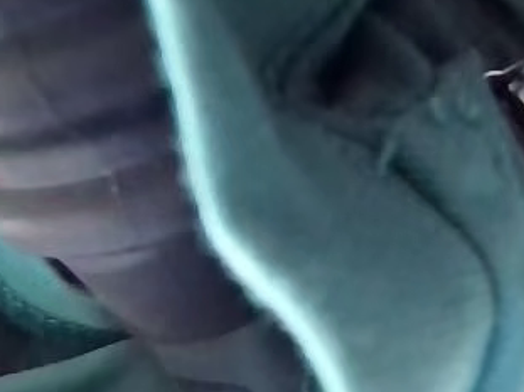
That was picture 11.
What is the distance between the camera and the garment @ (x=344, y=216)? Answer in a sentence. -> The depth is 48mm.
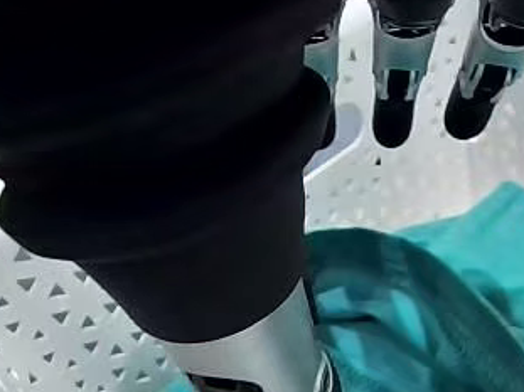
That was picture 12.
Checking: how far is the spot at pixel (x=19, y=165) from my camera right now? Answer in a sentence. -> I'd say 54mm.
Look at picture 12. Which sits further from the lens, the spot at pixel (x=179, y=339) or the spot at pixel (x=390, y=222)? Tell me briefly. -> The spot at pixel (x=390, y=222).
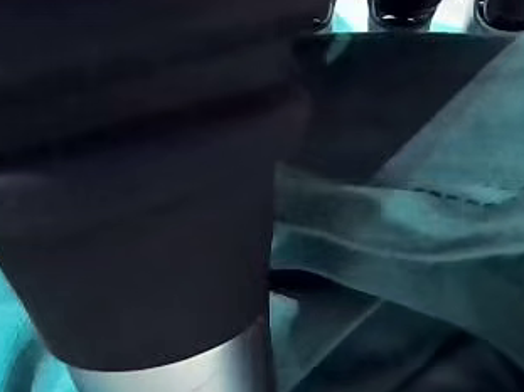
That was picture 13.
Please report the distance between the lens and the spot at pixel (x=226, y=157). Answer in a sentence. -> The camera is 55mm from the spot at pixel (x=226, y=157).
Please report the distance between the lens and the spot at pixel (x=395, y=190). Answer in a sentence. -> It's 79mm away.
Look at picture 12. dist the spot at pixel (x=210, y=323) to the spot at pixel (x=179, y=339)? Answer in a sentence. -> They're about 5mm apart.
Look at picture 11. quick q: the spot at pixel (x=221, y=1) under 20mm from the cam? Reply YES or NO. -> NO
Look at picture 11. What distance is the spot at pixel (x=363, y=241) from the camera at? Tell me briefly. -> About 48mm from the camera.
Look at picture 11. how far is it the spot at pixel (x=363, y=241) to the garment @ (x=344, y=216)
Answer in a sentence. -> It comes to 3mm.
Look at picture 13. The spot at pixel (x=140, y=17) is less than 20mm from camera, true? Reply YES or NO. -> NO
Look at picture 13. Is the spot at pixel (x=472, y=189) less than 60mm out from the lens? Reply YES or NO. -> NO
